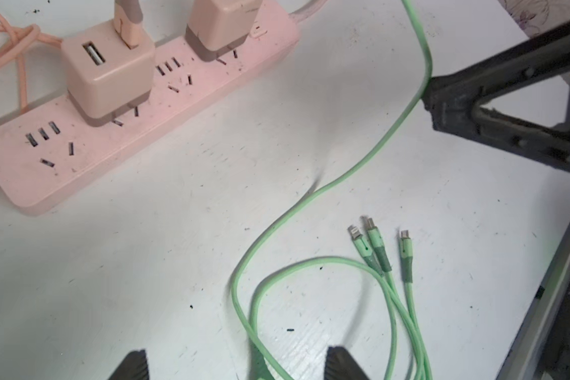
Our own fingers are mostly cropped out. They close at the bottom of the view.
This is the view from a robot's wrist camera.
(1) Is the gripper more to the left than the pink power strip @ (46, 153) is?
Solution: No.
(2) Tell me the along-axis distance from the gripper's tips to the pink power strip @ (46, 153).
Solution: The along-axis distance from the fingertips to the pink power strip @ (46, 153) works out to 10 centimeters.
